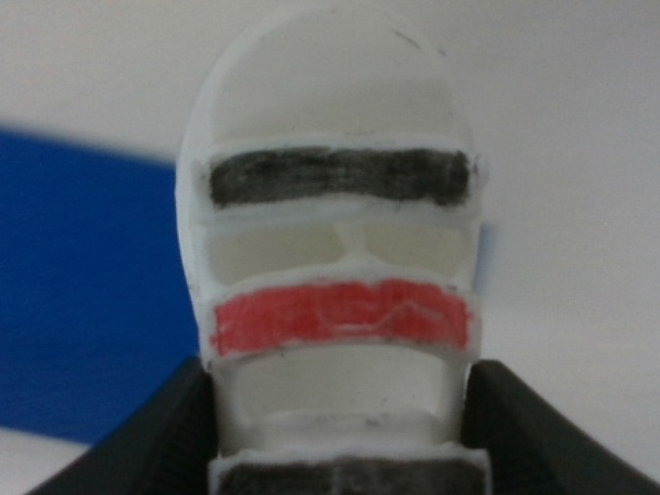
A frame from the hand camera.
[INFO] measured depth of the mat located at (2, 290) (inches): 7.6
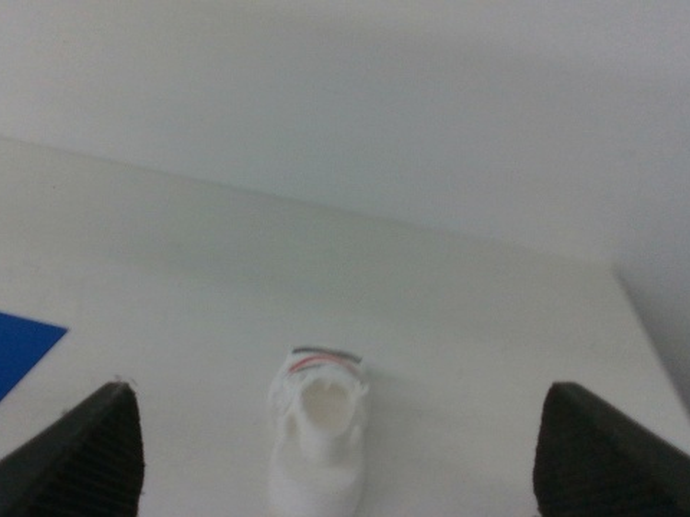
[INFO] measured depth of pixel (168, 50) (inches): 23.2
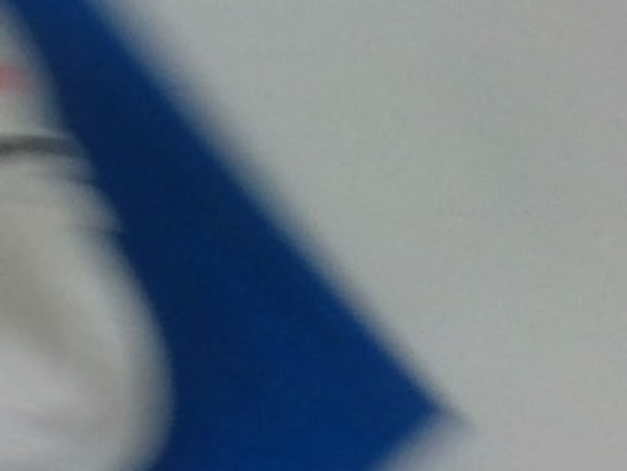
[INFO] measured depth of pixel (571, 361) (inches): 12.3
